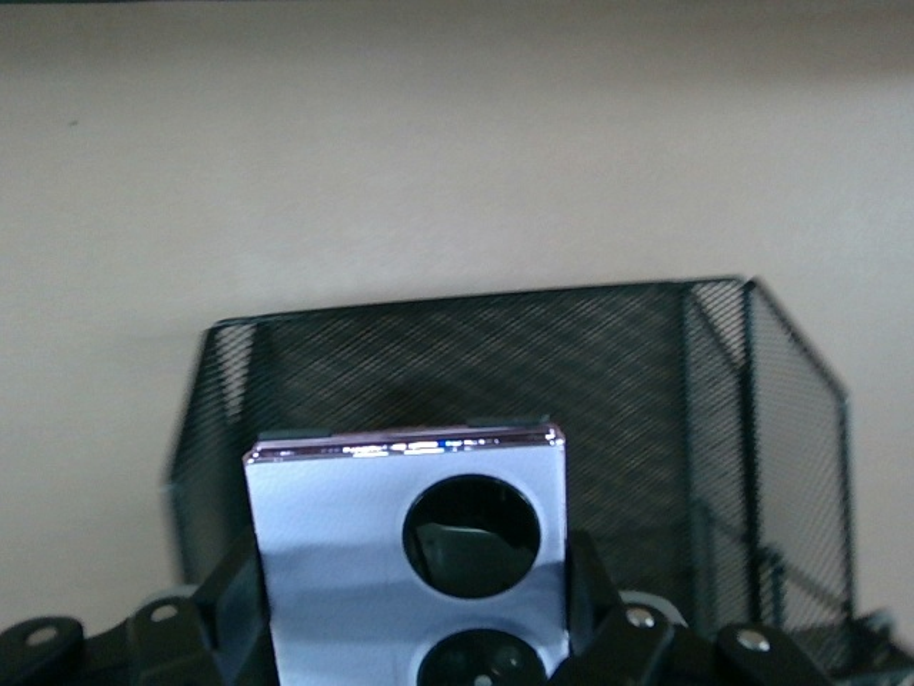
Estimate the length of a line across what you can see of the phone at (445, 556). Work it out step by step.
Real size ≈ 7.4 cm
Edges: (262, 563), (564, 553)
Apparent size = √((564 − 262)² + (563 − 553)²) = 302 px
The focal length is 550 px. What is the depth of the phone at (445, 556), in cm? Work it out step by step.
Distance = focal length × real size ÷ apparent size = 550 × 7.4 ÷ 302 = 13.5 cm
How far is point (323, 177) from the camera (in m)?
0.298
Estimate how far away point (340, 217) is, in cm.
30.1
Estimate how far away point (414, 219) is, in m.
0.306
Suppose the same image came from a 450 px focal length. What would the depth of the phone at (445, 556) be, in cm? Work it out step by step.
Distance = focal length × real size ÷ apparent size = 450 × 7.4 ÷ 302 = 11.0 cm
